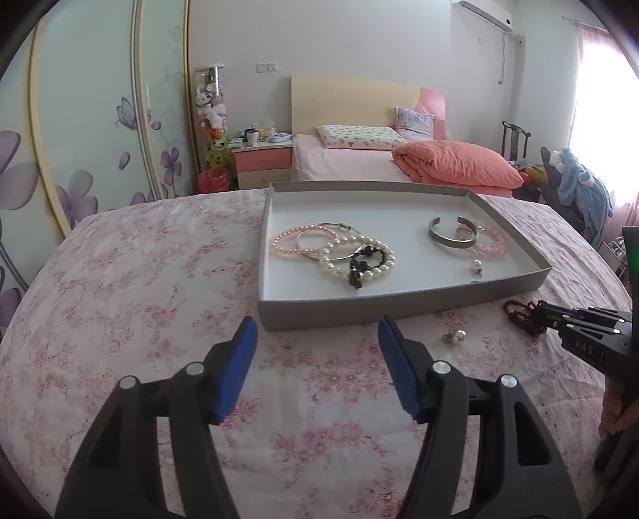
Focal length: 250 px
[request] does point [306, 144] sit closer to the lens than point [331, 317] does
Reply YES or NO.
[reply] NO
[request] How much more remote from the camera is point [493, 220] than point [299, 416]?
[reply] 6.7 inches
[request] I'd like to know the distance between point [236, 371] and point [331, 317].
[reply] 4.0 inches
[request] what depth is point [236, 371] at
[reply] 3.2 inches
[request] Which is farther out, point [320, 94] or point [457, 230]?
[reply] point [320, 94]
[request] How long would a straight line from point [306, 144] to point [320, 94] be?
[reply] 21.2 inches
